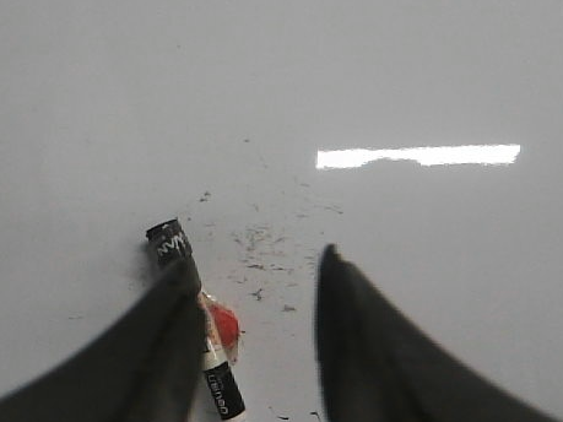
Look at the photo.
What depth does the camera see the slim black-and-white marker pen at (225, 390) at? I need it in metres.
Somewhere near 0.33 m.
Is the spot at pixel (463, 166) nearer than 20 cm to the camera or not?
No.
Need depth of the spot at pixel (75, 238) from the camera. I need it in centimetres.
Estimated at 35 cm.
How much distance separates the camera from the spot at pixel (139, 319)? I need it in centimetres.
About 10 cm from the camera.
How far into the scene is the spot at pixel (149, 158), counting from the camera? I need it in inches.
About 14 in from the camera.
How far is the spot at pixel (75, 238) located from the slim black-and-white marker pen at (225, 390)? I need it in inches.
About 5 in.
